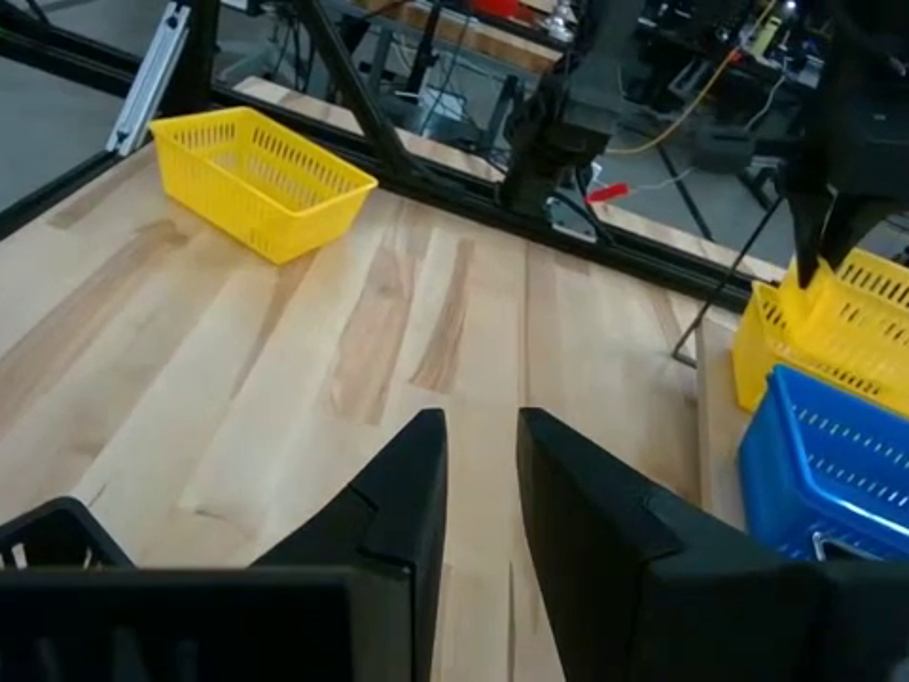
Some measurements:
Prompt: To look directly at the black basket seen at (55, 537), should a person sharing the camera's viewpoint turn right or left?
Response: Left.

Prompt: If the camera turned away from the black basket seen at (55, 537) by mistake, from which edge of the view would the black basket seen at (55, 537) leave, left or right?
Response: Left.

